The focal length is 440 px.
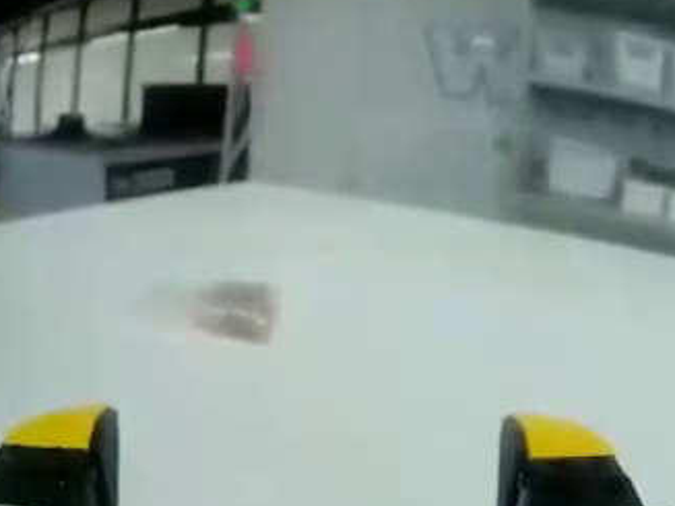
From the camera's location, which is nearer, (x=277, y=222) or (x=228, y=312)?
(x=228, y=312)

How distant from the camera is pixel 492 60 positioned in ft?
7.99

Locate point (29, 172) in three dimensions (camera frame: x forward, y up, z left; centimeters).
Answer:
(210.0, 45.1, 181.6)

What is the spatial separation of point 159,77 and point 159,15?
2.070ft

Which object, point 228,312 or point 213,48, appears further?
point 213,48

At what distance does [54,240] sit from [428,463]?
0.54 m

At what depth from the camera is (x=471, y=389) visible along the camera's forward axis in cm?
31.1

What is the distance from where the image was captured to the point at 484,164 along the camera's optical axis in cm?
125.5

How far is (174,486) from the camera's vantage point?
0.19 metres

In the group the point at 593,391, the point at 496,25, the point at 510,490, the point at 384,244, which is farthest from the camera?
the point at 496,25

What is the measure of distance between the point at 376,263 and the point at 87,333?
385mm

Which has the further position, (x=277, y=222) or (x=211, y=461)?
(x=277, y=222)

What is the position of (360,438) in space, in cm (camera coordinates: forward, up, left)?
(25.0, -11.3, -1.6)

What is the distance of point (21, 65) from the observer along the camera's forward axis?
3.90 meters

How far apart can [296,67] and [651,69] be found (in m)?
2.18

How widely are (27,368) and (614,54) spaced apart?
7.486ft

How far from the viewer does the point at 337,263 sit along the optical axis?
57.6cm

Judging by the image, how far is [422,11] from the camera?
2.46 m

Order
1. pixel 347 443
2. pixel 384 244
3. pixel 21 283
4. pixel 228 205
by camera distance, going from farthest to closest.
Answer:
pixel 228 205 > pixel 384 244 > pixel 21 283 > pixel 347 443

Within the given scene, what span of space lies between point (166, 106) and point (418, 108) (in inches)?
69.07

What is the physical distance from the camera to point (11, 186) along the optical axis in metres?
2.19

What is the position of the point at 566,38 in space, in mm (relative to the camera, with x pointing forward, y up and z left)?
(1833, 1063, -1209)

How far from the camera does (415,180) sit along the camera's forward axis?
1.31m
